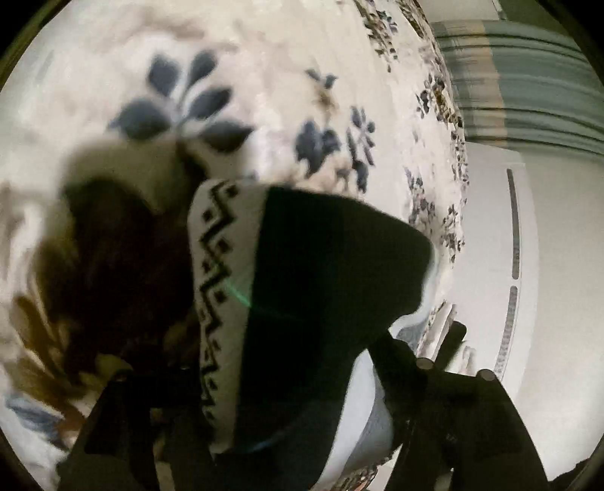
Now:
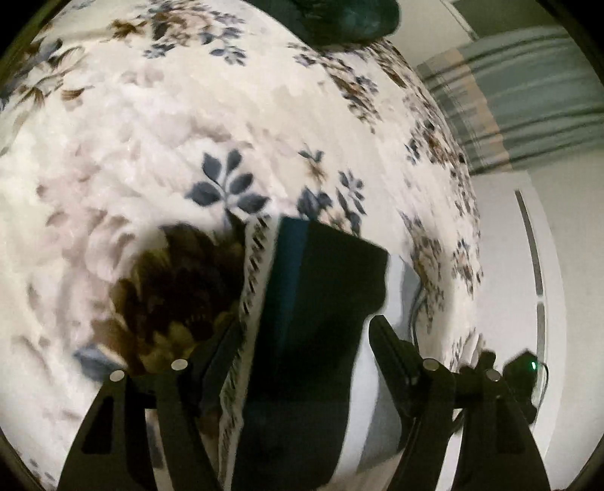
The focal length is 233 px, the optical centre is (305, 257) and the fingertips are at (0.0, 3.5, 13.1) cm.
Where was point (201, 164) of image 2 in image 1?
[147, 70]
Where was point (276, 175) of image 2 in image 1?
[269, 96]
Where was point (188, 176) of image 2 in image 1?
[119, 93]
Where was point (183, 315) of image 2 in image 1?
[112, 341]
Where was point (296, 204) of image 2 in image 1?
[295, 142]
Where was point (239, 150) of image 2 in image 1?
[215, 54]
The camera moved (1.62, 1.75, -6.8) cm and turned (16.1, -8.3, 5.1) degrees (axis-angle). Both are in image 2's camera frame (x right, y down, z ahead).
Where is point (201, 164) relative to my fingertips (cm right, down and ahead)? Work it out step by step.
Same point in image 1: (147, 70)
Lens distortion: too large to triangulate
Estimated depth ≈ 14.7 cm
Right of the camera ≈ -7.6 cm
Down from the camera ≈ -6.8 cm
Offset = (right, down, depth) - fingertips = (-7.6, -6.8, 14.7) - (0.0, 3.5, 13.1) = (-7.6, -10.3, 1.6) cm
If I closed now, would that point be between the fingertips? no
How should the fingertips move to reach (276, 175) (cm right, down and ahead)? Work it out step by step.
Same point in image 1: (269, 96)
Lens distortion: too large to triangulate
Estimated depth ≈ 19.5 cm
Right of the camera ≈ -2.6 cm
Down from the camera ≈ -7.2 cm
Offset = (right, down, depth) - fingertips = (-2.6, -7.2, 19.5) - (0.0, 3.5, 13.1) = (-2.6, -10.7, 6.4) cm
If I closed now, would that point be between the fingertips? no
